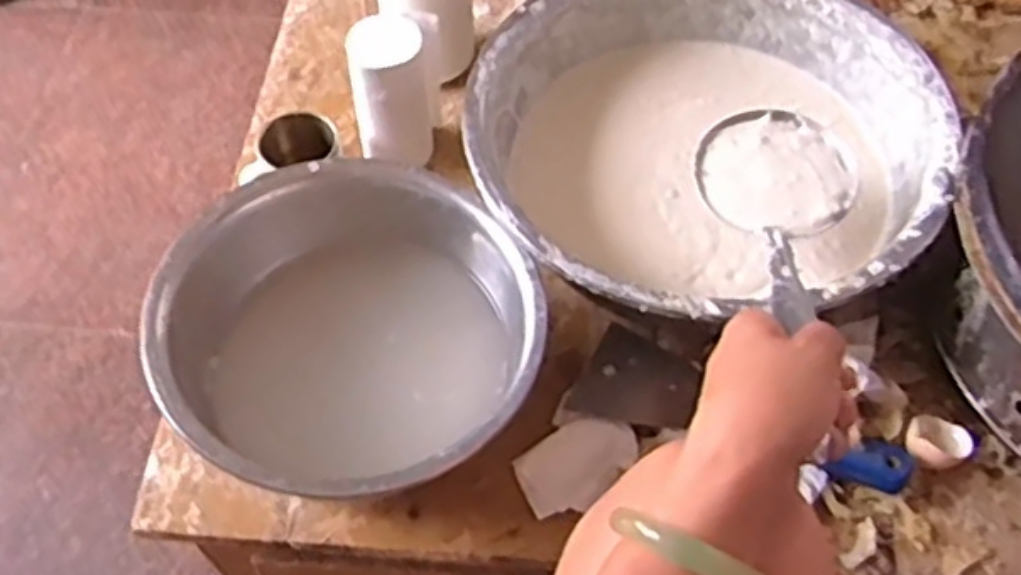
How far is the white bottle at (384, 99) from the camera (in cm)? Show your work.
Endpoints: (383, 14), (399, 163)
Actual size ≈ 12.3 cm
Apparent size = √((399 − 383)² + (163 − 14)²) = 150 px
Focal length ≈ 990 px
Depth = focal length × actual size / apparent size = 990 × 12.3 / 150 = 81.2 cm
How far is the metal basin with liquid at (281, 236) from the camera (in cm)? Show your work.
Endpoints: (138, 326), (548, 326)
Actual size ≈ 28.1 cm
Apparent size = 548 − 138 = 410 px
Depth = focal length × actual size / apparent size = 990 × 28.1 / 410 = 67.9 cm
